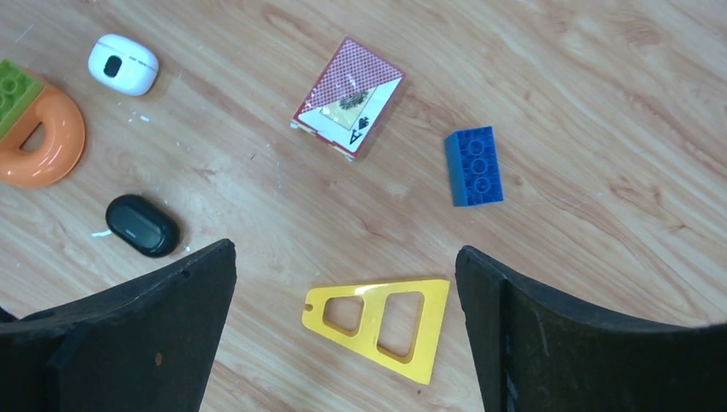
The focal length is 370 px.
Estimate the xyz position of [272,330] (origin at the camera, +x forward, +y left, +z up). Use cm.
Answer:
(34.0, 8.1, -11.6)

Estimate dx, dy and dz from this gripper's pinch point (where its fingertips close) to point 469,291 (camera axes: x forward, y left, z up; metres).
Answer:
(-0.021, -0.044, -0.012)

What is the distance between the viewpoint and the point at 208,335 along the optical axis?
11.9cm

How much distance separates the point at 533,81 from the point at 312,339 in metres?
0.325

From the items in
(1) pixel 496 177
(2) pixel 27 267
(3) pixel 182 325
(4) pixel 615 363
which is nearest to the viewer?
(4) pixel 615 363

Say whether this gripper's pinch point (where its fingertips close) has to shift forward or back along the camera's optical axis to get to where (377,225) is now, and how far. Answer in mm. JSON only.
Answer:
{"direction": "forward", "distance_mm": 197}

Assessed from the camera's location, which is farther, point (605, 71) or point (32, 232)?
point (605, 71)

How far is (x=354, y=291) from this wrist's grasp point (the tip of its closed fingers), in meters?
0.189

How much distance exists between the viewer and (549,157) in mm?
355

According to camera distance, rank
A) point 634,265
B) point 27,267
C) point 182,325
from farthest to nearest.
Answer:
1. point 634,265
2. point 27,267
3. point 182,325

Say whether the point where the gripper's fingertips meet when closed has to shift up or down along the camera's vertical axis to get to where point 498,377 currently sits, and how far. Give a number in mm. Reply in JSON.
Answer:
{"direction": "down", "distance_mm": 30}

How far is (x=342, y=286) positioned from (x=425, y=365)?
0.103m

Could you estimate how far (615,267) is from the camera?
1.169 feet

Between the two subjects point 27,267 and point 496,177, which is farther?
point 27,267

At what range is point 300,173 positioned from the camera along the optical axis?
0.343 metres

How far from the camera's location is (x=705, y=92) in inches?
14.32

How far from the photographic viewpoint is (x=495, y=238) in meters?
0.351

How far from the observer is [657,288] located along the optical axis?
1.175 feet

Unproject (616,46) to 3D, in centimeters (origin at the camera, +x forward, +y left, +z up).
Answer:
(36.0, -25.4, 15.5)

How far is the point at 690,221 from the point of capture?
36.1cm

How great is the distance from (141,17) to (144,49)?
4.5 cm

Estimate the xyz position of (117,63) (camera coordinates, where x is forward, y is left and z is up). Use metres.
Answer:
(0.313, 0.208, 0.121)

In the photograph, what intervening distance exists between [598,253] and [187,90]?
422mm

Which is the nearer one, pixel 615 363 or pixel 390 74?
pixel 615 363

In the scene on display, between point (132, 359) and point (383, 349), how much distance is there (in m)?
0.286

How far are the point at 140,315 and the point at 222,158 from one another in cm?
27.7

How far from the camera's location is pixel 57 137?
319 mm
